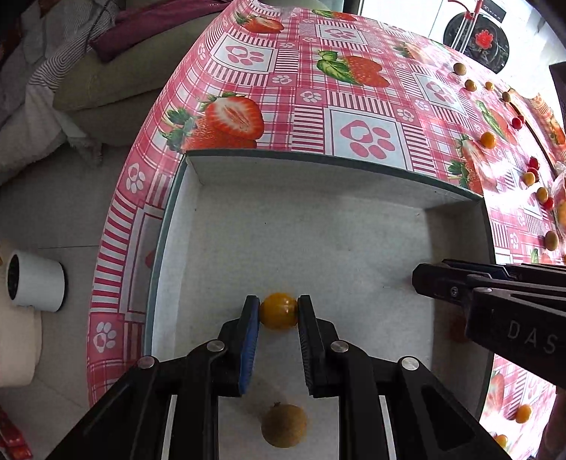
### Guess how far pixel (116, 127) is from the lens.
62.4 centimetres

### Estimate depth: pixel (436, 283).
10.4 centimetres

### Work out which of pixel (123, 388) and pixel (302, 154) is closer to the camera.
Pixel (123, 388)

